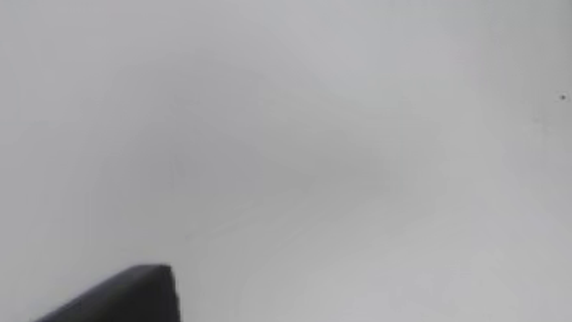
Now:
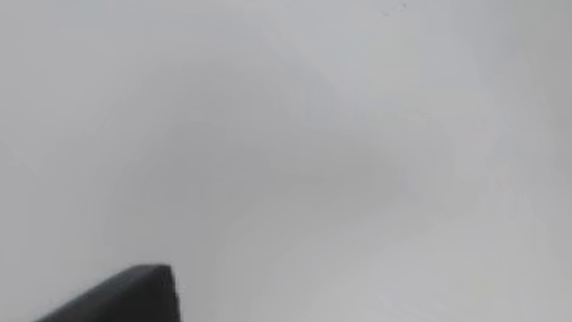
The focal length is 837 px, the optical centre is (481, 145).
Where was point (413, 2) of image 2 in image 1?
out of view
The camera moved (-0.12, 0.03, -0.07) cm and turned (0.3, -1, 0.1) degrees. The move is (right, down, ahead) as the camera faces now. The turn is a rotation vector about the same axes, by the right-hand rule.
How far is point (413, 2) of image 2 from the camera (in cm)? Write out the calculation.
Match in image 1: out of view, so can't triangulate
Depth ≈ 53.9 cm
